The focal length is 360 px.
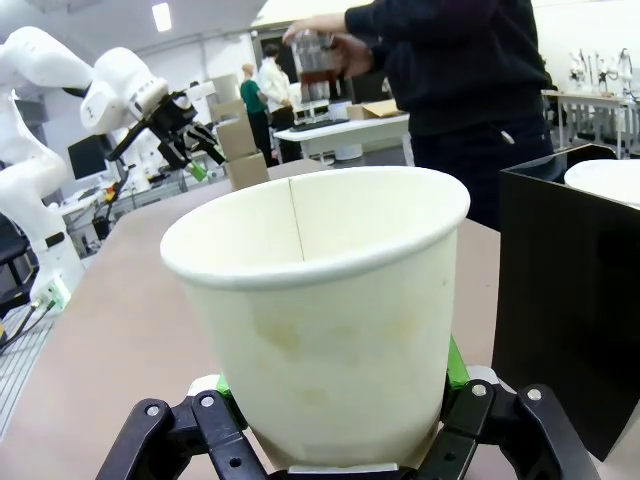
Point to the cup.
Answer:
[320, 299]

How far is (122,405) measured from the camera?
0.264m

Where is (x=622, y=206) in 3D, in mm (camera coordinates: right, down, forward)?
(118, -16, 107)

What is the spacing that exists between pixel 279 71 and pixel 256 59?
2.431m

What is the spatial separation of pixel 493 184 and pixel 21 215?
1.009m

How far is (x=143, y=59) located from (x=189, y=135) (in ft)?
21.415

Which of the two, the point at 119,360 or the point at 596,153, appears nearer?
the point at 596,153

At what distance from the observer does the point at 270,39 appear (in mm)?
6075

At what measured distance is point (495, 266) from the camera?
0.348m

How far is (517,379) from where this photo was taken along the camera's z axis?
201 mm

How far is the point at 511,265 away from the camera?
0.601 feet

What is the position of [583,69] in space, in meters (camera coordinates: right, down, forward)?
(3.477, -2.367, 3.489)

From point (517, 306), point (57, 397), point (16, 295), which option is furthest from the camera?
point (16, 295)

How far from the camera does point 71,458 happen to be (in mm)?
207

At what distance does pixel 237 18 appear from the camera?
4.990 m

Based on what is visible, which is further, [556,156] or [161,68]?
[161,68]

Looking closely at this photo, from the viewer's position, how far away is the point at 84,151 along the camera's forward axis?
8.864ft

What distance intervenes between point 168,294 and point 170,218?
1.343ft
